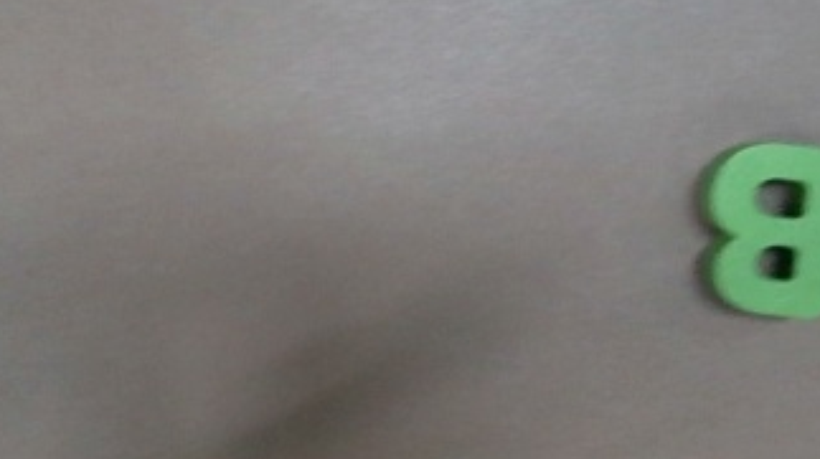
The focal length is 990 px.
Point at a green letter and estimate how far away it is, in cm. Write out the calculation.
Position in the image: (775, 259)
Edges: (766, 315), (783, 146)
Span in pixels = √((783 - 766)² + (315 - 146)²) = 170 px
Physical span ≈ 3.1 cm
Depth = focal length × physical span / span in pixels = 990 × 3.1 / 170 = 18.1 cm
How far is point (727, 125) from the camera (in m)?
0.181
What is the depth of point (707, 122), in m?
0.181
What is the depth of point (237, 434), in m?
0.187
